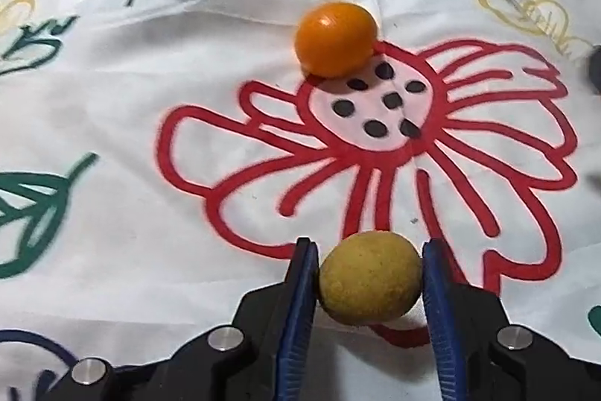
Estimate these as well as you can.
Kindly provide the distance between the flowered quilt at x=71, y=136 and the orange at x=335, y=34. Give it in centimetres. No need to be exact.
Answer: Around 13 cm.
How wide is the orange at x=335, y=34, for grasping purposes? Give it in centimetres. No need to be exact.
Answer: Around 4 cm.
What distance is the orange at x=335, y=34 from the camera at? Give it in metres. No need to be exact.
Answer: Around 0.22 m.
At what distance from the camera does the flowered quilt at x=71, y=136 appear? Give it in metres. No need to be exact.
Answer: Around 0.15 m.
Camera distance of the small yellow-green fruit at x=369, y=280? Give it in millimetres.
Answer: Around 112 mm.
